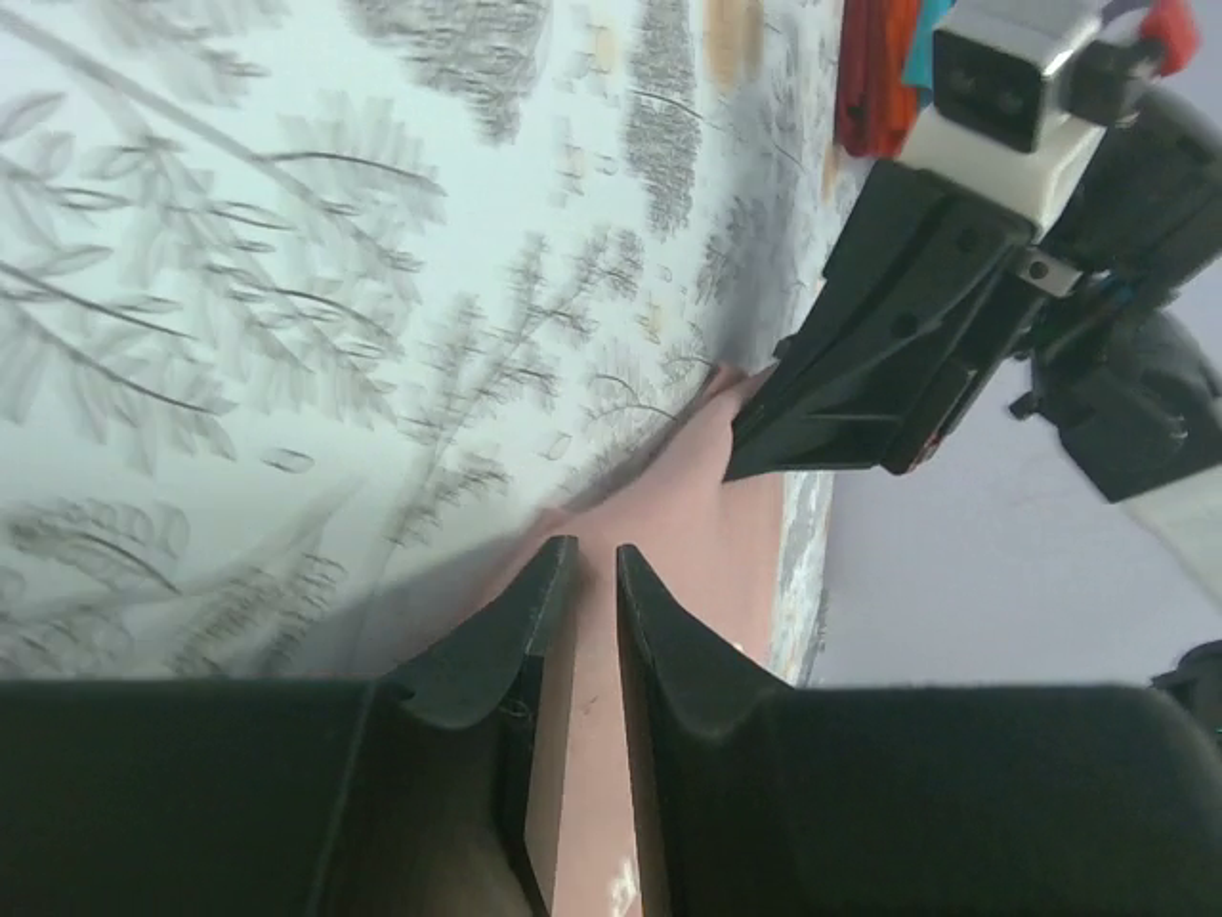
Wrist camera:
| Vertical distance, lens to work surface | 0.07 meters |
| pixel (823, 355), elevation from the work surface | 0.04 meters |
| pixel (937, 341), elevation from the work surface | 0.07 meters |
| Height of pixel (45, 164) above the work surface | 0.00 meters |
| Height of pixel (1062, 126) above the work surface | 0.10 meters |
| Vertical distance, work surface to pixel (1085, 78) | 0.10 meters |
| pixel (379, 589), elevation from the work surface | 0.00 meters |
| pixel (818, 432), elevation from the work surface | 0.04 meters |
